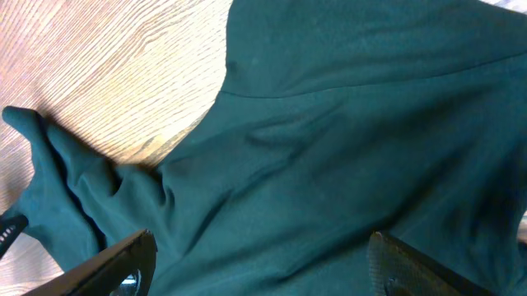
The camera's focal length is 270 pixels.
The axial distance from the jaws to the garment at pixel [356, 140] is 4.1 inches.
Seen from the wrist camera, the garment at pixel [356, 140] is offset from the fingertips by 2.6 inches right.
